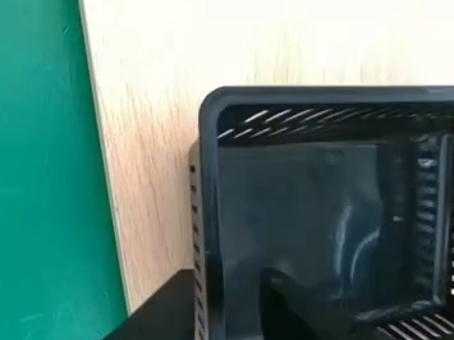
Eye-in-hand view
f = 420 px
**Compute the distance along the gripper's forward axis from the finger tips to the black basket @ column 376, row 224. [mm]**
Roughly 89 millimeters.

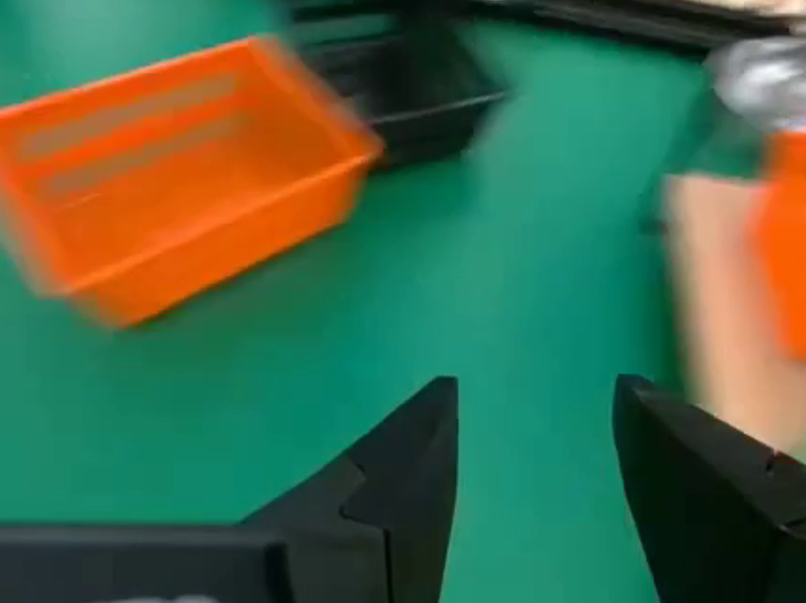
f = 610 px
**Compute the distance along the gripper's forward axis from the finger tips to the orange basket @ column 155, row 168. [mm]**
Roughly 245 millimeters.

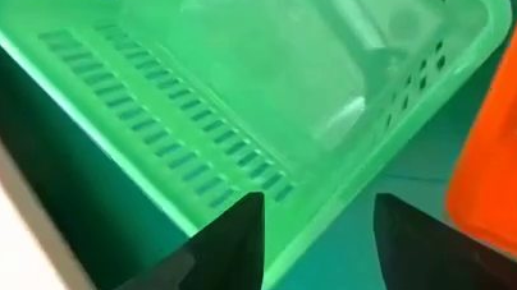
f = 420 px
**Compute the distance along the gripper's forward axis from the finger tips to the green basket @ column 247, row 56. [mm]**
Roughly 88 millimeters.

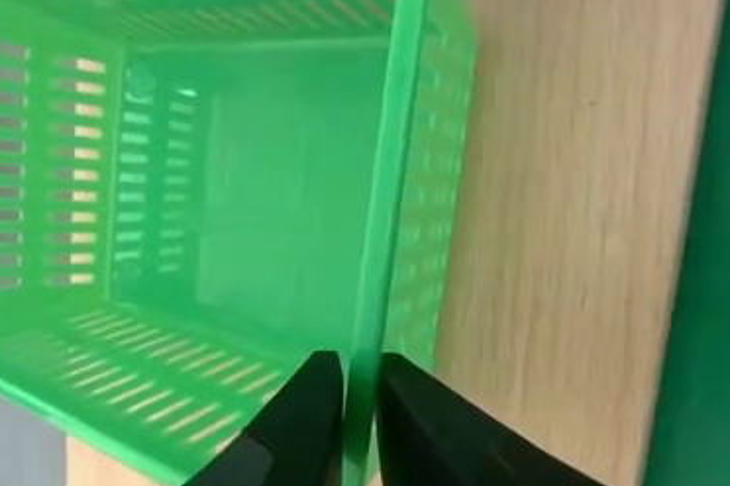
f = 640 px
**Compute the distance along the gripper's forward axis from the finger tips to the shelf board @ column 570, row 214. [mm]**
Roughly 34 millimeters.

